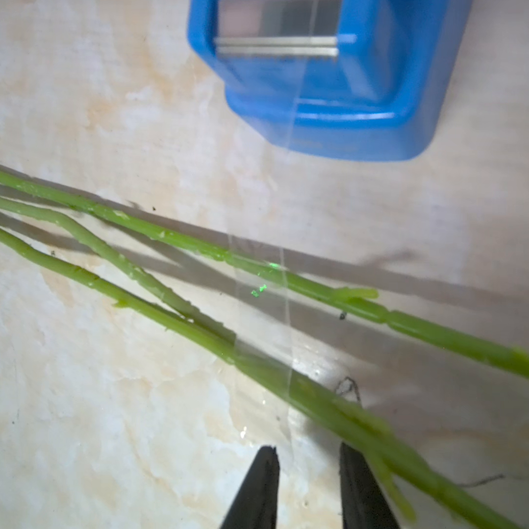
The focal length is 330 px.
Query: Is the blue dispenser left or right of the gripper, and by how much? No need to be exact.
Result: Right by 7 millimetres
Query: how much up/down does the arm need to go, in the tool frame, to face the blue dispenser straight on
No need to be exact.
Result: Up by 94 millimetres
Query: Compute the depth of the blue dispenser in camera coordinates. No need to be exact.
Result: 55 millimetres
